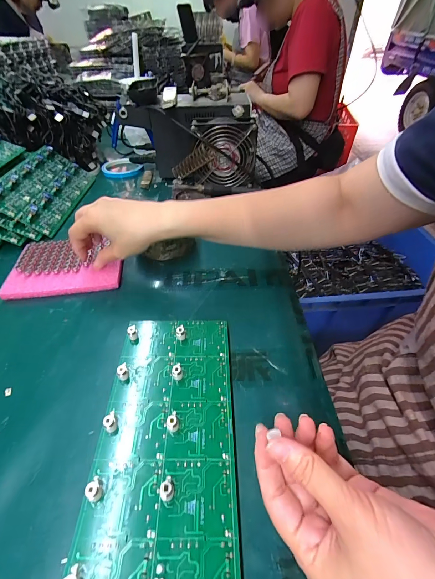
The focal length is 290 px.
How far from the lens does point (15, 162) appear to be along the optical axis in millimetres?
488

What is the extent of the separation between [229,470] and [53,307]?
0.892 feet

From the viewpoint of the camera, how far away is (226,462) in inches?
8.81

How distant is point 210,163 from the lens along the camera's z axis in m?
0.527

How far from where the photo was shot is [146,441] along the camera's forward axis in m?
0.232

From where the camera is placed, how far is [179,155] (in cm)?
58.8

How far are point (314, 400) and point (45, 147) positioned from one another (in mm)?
634

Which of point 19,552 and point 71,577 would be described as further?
point 19,552

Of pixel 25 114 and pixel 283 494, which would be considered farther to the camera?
pixel 25 114

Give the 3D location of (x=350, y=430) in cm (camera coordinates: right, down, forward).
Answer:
(14.5, 15.4, 31.9)

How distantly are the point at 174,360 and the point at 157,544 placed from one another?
0.449 ft

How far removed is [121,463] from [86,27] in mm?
1988

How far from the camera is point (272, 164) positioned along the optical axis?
1.064m

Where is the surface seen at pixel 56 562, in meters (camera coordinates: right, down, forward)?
(-0.105, 0.178, 0.188)

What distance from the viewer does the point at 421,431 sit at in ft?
0.838

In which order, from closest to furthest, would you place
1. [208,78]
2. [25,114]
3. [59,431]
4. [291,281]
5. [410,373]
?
[59,431]
[410,373]
[291,281]
[25,114]
[208,78]

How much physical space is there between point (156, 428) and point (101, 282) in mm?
203

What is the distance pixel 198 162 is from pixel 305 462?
48.8 centimetres

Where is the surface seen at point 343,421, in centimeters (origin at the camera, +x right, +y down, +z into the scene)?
(14.3, 14.9, 33.0)

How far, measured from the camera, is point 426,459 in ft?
0.806

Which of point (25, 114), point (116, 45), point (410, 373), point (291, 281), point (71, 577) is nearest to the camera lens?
point (71, 577)

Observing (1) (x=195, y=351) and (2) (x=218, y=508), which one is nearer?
(2) (x=218, y=508)

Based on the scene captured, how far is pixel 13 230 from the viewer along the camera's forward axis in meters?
0.423
